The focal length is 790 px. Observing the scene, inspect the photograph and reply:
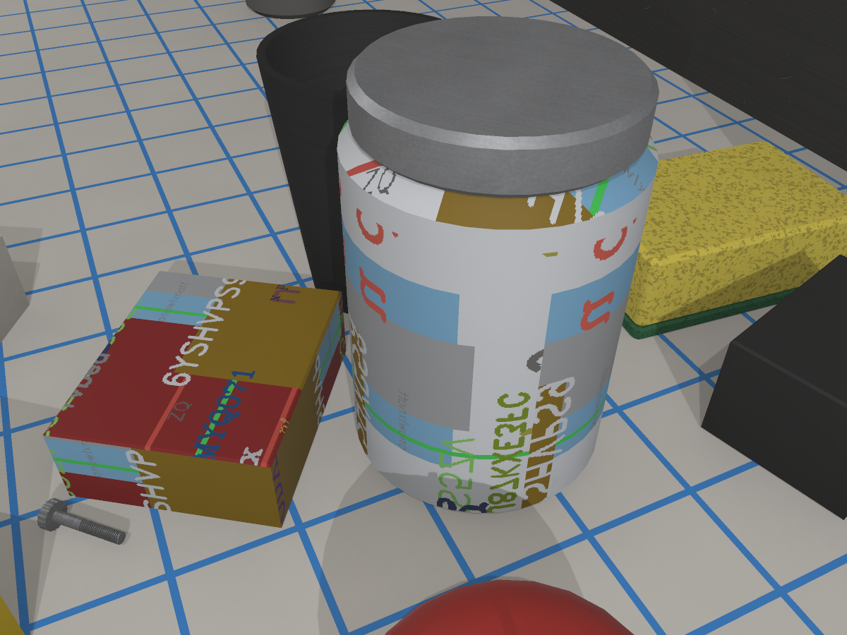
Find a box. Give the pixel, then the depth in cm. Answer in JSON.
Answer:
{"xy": [204, 399], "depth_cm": 24.6}

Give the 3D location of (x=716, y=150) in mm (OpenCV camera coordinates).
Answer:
(131, -75, 355)

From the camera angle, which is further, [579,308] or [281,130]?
[281,130]

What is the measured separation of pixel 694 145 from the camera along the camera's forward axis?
0.440m

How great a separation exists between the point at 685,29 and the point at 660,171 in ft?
1.778

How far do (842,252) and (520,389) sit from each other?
191 mm

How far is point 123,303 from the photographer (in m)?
0.330

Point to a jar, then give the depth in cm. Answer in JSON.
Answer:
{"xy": [490, 250], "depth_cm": 18.1}

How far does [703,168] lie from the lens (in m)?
0.342

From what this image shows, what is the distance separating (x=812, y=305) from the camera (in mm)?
266

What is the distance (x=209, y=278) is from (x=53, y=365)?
0.070 m

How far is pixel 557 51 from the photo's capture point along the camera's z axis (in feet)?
0.670

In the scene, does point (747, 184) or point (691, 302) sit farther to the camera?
point (747, 184)

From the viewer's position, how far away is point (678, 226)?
0.307 metres

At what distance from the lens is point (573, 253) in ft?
0.607

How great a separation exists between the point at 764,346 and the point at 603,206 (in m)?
0.101

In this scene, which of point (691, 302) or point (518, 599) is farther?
point (691, 302)

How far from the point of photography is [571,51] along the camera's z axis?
0.204 m

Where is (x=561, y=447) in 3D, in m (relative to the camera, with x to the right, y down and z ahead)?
(0.041, 0.038, 0.234)
